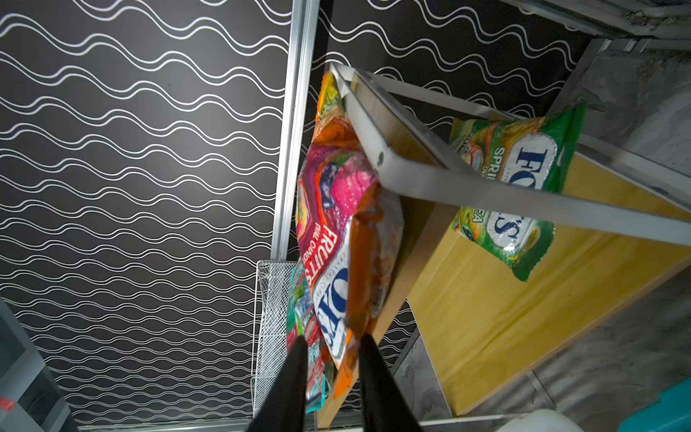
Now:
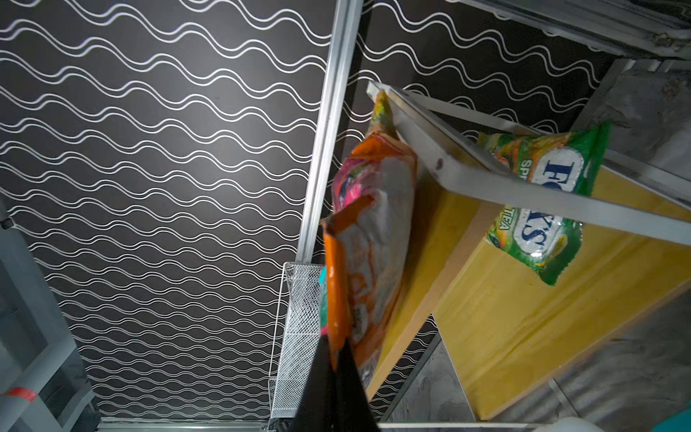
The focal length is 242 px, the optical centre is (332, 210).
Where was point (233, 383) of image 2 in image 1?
[216, 383]
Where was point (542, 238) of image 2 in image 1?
[515, 230]
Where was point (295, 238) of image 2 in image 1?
[269, 234]
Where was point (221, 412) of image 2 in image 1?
[206, 412]
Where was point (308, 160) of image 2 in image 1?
[276, 152]
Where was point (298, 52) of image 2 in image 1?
[256, 32]
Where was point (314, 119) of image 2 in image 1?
[279, 107]
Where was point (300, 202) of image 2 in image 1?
[271, 197]
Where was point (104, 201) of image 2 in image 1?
[52, 202]
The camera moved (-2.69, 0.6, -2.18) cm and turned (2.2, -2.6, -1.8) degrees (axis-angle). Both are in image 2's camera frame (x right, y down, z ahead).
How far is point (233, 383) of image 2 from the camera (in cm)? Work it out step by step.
Match in image 1: (216, 383)
Lens distortion: small, but non-square pixels can throw off triangulation
Depth by eye ≈ 76.3 cm
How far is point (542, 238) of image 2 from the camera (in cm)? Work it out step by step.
Match in image 1: (515, 230)
Lens distortion: small
Without the rotation = (515, 230) rotated by (-2.2, 2.6, 1.8) degrees = (533, 246)
Parallax in x = 533 − 542 = -9 px, too small to triangulate
Depth by eye ≈ 23.0 cm
